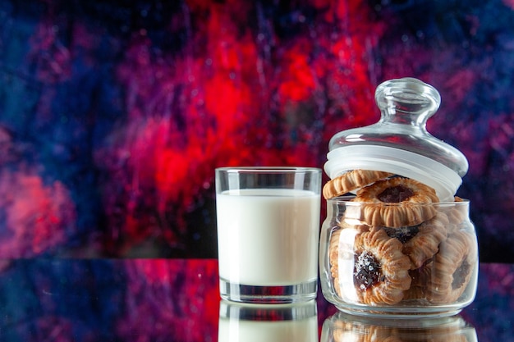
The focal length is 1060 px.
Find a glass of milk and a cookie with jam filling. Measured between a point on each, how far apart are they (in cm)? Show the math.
Glass of milk: at (268, 233), depth: about 73.7 cm
Cookie with jam filling: at (394, 203), depth: about 67.2 cm
Difference across the image: about 8.2 cm
Depth difference = 73.7 - 67.2 = 6.5 cm
Straight-line distance = sqrt(difference across the image^2 + depth difference^2) = sqrt(8.2^2 + 6.5^2) = 10.5 cm
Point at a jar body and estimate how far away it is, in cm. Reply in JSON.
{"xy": [398, 259], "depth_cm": 65.9}
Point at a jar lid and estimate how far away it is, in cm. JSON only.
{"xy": [401, 141], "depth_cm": 68.6}
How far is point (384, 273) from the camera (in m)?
0.665
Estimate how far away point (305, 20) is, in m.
0.986
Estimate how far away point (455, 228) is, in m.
0.687
